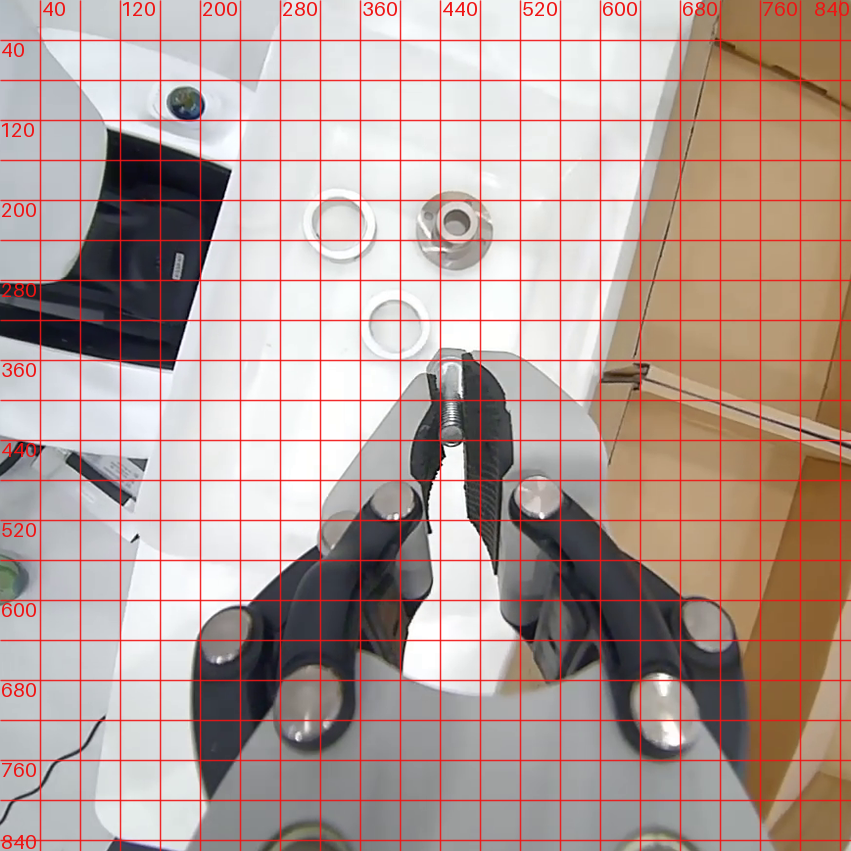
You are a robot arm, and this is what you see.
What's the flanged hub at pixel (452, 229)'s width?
Around 5.5 cm
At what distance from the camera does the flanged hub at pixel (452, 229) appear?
Around 34.0 cm
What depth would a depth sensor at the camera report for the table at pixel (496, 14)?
Around 35.3 cm
